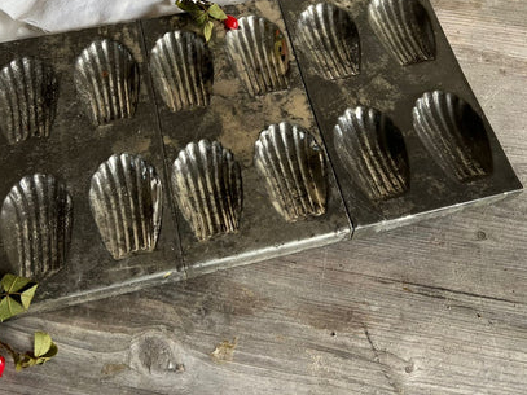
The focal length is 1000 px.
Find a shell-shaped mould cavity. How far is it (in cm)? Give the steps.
Location: (126, 205)
Edges: (122, 154), (130, 254)
Apparent size = √((130 - 122)² + (254 - 154)²) = 100 px
True size ≈ 6.9 cm
Distance = focal length · true size / apparent size = 1000 · 6.9 / 100 = 69.0 cm
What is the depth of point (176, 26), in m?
0.765
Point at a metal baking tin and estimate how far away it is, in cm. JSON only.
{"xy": [229, 136], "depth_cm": 70.5}
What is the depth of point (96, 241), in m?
0.662
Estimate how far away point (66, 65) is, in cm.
74.3
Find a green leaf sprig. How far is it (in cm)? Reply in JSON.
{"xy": [200, 5], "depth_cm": 75.2}
